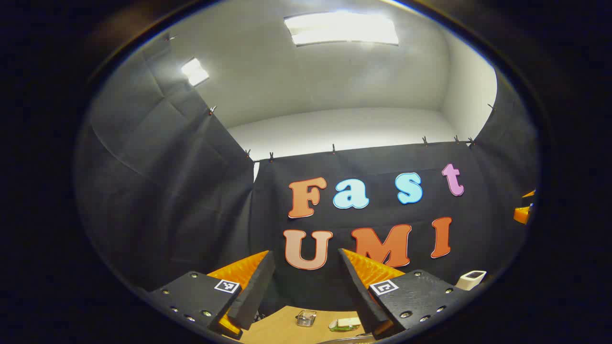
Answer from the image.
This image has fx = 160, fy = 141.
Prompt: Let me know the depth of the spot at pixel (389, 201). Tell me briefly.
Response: 551 millimeters, roughly.

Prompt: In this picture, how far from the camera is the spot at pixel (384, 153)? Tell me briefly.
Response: Looks like 686 millimeters.

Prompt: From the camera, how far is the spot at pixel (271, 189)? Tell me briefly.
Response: It's about 702 millimeters away.

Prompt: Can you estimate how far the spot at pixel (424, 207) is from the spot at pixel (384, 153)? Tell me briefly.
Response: The distance is about 357 millimeters.

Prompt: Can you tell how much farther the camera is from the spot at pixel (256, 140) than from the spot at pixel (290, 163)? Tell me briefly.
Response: The gap is 460 millimeters.

